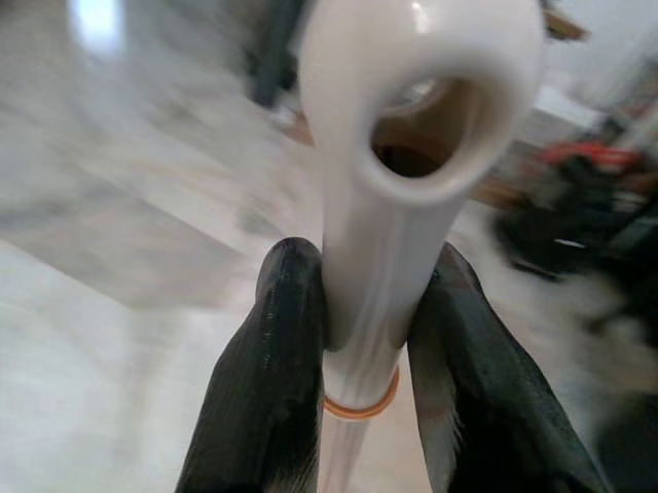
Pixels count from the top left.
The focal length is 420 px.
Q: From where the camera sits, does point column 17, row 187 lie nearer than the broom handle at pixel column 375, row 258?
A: No.
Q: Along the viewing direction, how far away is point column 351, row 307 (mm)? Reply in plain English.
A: 80 millimeters from the camera.
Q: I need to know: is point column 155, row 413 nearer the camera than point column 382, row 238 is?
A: No.
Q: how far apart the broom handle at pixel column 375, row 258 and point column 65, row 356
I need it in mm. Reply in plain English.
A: Looks like 950 millimeters.
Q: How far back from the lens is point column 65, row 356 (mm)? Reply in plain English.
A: It's about 824 millimeters away.
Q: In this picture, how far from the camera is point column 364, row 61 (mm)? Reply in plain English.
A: Close to 68 millimeters.
